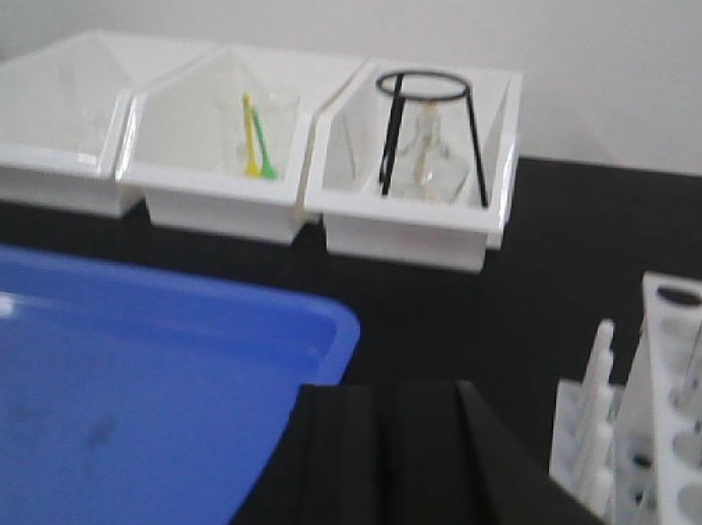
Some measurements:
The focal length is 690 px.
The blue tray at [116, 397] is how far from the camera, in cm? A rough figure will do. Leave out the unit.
41
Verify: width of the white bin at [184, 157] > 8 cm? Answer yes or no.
Yes.
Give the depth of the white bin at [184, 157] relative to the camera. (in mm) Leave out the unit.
629
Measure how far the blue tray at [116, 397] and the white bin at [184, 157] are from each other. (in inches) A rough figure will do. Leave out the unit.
11
